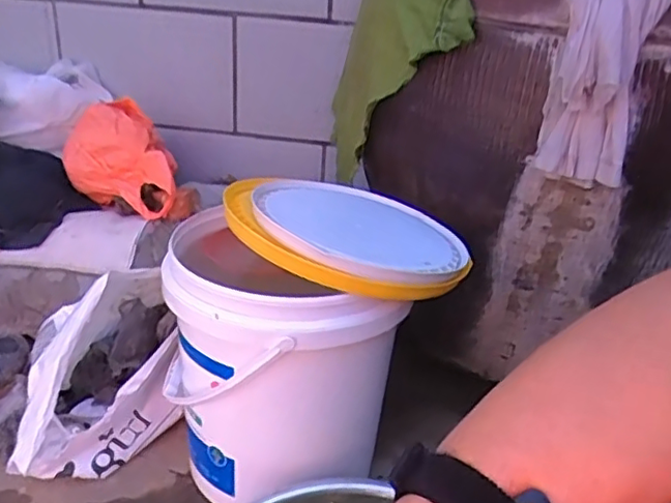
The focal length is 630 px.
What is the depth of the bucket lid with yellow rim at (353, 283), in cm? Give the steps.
Endpoints: (222, 195), (454, 288)
Physical span ≈ 29.9 cm
Apparent span = √((454 - 222)² + (288 - 195)²) = 250 px
Depth = focal length · physical span / apparent span = 630 · 29.9 / 250 = 75.3 cm
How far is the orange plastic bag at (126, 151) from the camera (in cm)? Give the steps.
Endpoints: (133, 100), (133, 209)
Physical span ≈ 21.4 cm
Apparent span = 209 - 100 = 109 px
Depth = focal length · physical span / apparent span = 630 · 21.4 / 109 = 123.7 cm
